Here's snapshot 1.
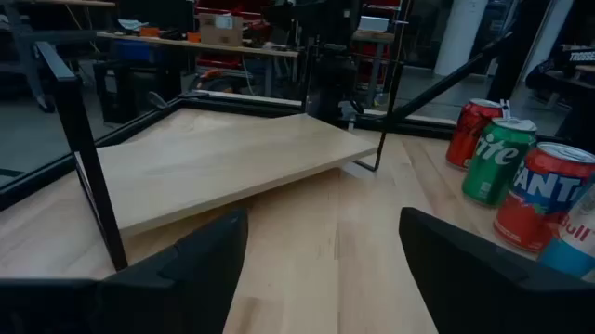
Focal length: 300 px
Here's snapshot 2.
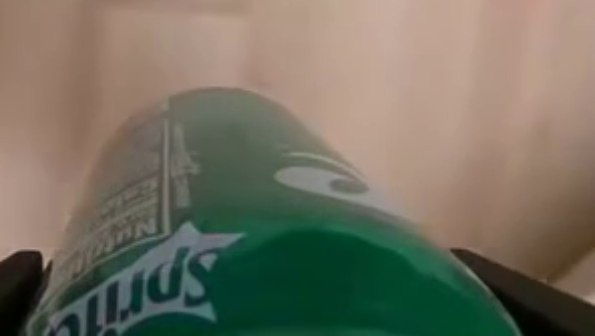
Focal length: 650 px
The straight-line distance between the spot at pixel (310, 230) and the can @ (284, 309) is 0.4 inches.
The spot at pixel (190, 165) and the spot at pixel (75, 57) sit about 4.0 inches from each other.
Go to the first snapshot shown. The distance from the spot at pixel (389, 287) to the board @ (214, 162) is 10.4 inches.
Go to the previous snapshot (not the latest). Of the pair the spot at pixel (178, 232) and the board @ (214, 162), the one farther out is the board @ (214, 162).
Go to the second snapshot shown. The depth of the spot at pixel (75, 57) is 7.0 inches.
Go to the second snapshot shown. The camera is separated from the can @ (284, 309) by 2.4 inches.
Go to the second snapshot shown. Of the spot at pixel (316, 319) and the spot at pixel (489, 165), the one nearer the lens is the spot at pixel (316, 319).
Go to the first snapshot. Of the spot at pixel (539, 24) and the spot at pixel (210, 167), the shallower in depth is the spot at pixel (210, 167).
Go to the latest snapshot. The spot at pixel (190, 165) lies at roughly 3.6 inches from the camera.
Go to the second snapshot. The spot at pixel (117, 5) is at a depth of 7.0 inches.
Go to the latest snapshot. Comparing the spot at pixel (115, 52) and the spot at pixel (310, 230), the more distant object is the spot at pixel (115, 52).
